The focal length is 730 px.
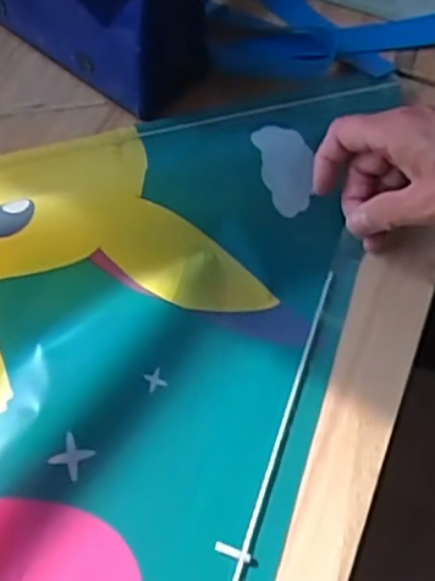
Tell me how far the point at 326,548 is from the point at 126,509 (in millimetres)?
101

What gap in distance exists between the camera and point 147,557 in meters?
0.37

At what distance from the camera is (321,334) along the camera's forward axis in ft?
1.33

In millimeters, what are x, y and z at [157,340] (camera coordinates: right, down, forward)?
(-34, 28, 412)

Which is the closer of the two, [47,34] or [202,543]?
[202,543]

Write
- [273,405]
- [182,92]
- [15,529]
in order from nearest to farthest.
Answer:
[15,529], [273,405], [182,92]

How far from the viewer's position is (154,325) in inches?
16.34

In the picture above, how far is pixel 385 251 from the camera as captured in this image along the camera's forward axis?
18.06 inches

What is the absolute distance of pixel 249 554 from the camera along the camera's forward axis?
0.37 m

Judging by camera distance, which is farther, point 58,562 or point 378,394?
point 378,394

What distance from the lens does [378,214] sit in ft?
1.39

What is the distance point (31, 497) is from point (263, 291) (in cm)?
17.2

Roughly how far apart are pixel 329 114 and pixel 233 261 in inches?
5.75

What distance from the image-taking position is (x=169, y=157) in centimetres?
46.0

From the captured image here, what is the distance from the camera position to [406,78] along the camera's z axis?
53.1cm

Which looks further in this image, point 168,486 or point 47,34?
point 47,34

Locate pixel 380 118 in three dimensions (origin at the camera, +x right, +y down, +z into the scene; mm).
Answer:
(90, -95, 404)

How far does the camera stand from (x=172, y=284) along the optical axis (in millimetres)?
427

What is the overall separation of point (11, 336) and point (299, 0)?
35.0cm

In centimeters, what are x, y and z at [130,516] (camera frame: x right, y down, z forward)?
(-4.4, 11.3, 37.5)

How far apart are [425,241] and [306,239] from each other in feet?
0.24

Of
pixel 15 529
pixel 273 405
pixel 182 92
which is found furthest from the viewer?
pixel 182 92

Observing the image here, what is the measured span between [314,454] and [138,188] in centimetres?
17.9
